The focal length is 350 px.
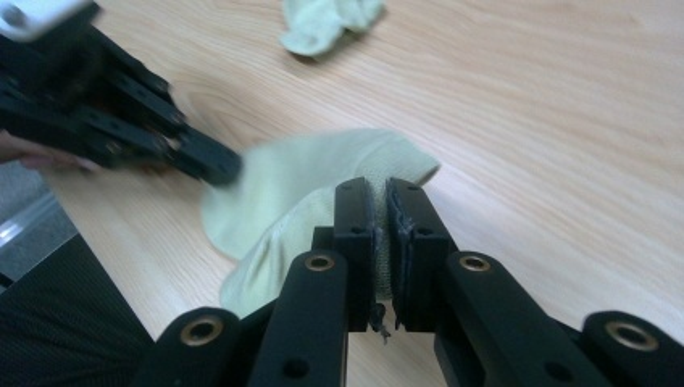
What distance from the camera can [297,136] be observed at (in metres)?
0.24

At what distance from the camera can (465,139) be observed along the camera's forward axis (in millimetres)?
215

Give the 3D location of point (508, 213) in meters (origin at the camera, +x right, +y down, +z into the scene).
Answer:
(0.089, 0.011, 0.185)

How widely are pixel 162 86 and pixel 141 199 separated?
7.8 centimetres

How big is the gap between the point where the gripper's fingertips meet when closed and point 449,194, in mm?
100

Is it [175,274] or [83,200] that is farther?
[83,200]

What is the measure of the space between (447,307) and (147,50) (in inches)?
14.73

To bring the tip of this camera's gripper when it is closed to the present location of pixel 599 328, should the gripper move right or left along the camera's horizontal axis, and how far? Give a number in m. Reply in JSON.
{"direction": "right", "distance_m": 0.032}

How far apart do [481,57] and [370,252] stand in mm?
225

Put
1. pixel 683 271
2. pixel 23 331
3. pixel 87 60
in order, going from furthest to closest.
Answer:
pixel 23 331
pixel 87 60
pixel 683 271

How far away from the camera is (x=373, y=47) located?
275mm

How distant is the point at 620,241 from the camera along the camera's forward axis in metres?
0.17

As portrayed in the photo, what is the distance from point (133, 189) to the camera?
0.800ft

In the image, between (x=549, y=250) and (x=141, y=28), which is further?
(x=141, y=28)

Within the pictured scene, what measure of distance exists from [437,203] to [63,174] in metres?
0.28

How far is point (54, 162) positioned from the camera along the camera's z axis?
23.6cm

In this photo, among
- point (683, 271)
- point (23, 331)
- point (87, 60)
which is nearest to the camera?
point (683, 271)

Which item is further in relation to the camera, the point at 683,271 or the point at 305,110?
the point at 305,110

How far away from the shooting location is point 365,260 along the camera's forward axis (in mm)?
75

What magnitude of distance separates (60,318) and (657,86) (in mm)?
407

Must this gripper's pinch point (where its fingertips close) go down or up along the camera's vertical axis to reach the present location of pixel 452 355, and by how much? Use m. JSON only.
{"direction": "down", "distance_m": 0.025}

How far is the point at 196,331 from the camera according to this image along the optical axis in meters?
0.06

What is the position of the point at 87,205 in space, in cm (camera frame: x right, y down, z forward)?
(-17.8, 0.9, 24.4)

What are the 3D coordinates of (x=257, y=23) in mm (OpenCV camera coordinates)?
(-78, -158, 326)

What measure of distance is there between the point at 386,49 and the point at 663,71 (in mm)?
177

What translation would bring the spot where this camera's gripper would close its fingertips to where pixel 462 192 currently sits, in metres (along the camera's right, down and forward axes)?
(0.059, -0.007, 0.084)

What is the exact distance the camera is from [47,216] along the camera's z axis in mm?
1036
